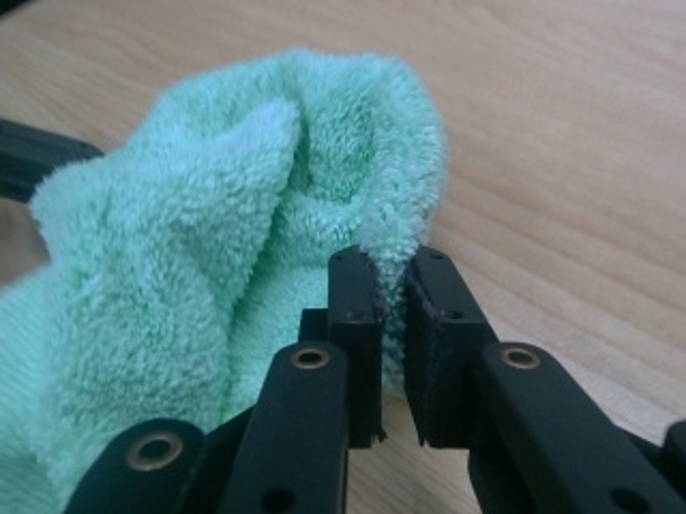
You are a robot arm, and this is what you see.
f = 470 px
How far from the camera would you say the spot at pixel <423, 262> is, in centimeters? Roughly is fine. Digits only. 10
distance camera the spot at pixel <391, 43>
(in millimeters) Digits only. 232
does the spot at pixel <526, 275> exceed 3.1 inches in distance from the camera yes
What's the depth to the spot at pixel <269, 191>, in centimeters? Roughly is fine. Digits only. 13
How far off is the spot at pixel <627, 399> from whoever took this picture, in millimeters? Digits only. 111
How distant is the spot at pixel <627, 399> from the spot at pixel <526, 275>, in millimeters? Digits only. 42
